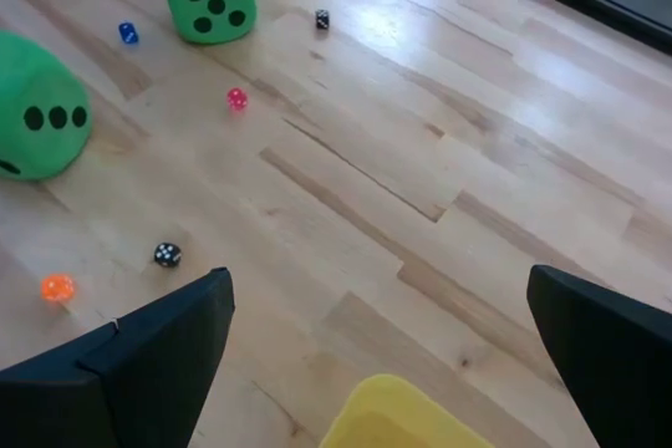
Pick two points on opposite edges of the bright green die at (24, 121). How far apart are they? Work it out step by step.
Actual size ≈ 10.0 cm
Edge pixels: (24, 39), (24, 179)
Size in the image = 179 − 39 = 140 px
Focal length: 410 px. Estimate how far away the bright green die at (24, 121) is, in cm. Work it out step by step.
Depth = focal length × actual size / size in the image = 410 × 10.0 / 140 = 29.3 cm
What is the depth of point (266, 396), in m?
0.258
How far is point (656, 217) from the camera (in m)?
0.348
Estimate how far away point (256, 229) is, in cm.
31.4
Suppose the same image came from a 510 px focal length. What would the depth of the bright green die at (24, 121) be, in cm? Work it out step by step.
Depth = focal length × actual size / size in the image = 510 × 10.0 / 140 = 36.4 cm
